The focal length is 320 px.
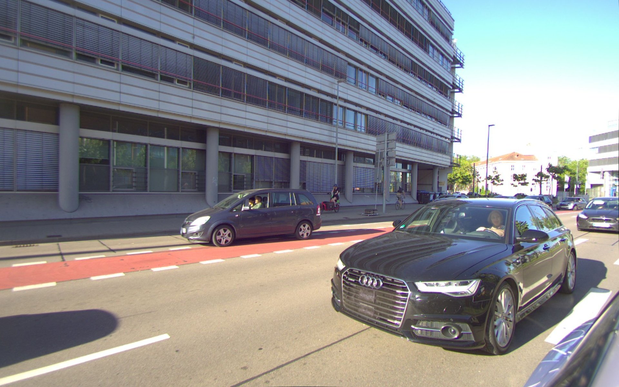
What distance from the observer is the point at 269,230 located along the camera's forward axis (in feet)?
31.7

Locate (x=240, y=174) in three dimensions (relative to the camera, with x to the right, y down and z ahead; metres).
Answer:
(-4.04, -0.89, 19.91)

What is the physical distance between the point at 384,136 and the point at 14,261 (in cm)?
2000

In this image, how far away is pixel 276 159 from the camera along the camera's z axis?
20.1m

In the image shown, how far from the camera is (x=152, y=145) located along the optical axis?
15064 millimetres

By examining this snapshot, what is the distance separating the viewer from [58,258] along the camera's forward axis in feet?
23.1

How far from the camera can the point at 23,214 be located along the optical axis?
1100 cm

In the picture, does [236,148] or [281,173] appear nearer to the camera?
[236,148]

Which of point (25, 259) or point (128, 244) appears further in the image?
point (128, 244)

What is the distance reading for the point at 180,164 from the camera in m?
15.7

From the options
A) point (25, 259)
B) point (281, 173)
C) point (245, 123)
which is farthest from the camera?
point (281, 173)

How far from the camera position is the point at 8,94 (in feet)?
36.8

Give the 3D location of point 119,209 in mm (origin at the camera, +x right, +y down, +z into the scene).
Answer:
(-7677, 790, 13195)

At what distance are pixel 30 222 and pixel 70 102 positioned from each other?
172 inches

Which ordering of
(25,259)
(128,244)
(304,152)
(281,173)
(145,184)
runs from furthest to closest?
1. (304,152)
2. (281,173)
3. (145,184)
4. (128,244)
5. (25,259)

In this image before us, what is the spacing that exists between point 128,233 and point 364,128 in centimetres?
1960

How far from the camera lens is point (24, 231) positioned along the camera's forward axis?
979 cm

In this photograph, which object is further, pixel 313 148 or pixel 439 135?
pixel 439 135

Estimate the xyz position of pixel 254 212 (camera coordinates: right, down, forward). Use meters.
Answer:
(-1.50, 0.64, 9.42)

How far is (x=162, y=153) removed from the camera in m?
15.5

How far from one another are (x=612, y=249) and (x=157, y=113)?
1636 cm

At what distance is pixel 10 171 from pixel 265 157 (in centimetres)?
1144

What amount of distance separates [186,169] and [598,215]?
18291mm
